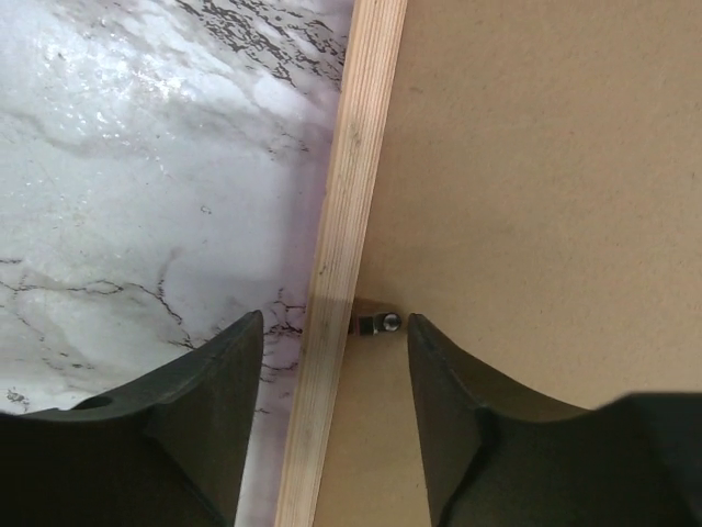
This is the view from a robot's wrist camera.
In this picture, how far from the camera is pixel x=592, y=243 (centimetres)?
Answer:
17.8 cm
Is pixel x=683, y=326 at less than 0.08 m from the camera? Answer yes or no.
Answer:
no
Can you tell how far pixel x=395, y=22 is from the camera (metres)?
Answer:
0.137 m
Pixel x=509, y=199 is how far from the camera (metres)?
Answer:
0.167 m
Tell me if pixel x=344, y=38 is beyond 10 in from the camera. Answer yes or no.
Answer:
no
